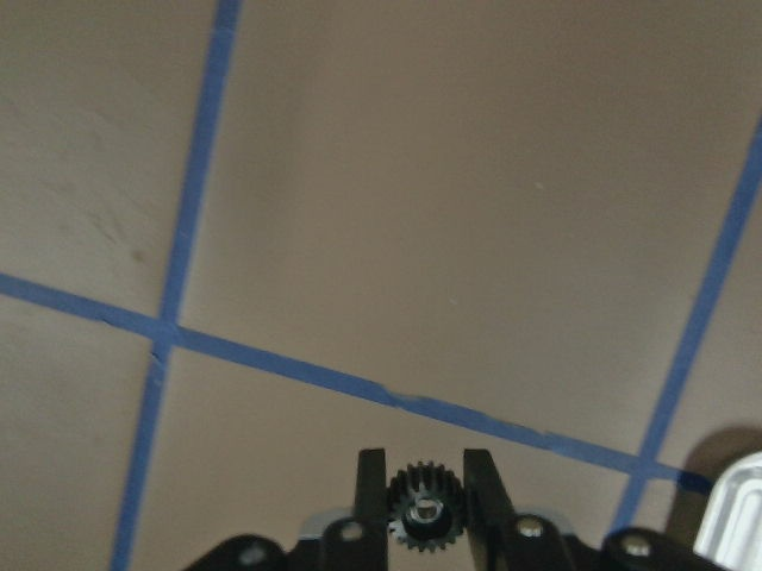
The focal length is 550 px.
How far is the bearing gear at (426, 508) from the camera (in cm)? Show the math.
True size ≈ 2.0 cm
Opposite edges: (426, 464), (426, 548)
Size in pixels = 548 - 464 = 84 px
Depth = focal length × true size / size in pixels = 550 × 2.0 / 84 = 13.1 cm
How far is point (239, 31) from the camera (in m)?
0.237
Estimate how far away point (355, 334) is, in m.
0.263
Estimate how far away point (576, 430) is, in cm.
27.1
